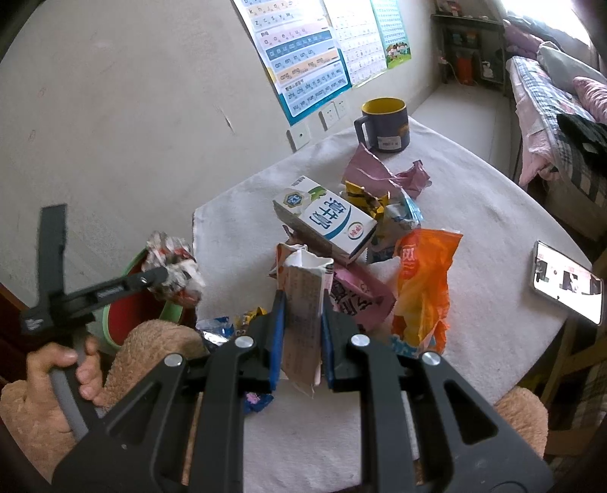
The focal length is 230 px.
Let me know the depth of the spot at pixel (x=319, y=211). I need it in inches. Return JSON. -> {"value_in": 9.7}
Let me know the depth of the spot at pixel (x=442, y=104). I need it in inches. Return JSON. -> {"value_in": 51.3}
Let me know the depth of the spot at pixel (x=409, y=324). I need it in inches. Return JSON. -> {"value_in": 6.4}
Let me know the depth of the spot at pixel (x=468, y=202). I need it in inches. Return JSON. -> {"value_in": 10.6}
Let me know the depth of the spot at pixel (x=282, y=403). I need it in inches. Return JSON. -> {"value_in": 7.8}
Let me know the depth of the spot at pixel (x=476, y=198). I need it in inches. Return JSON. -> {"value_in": 10.5}
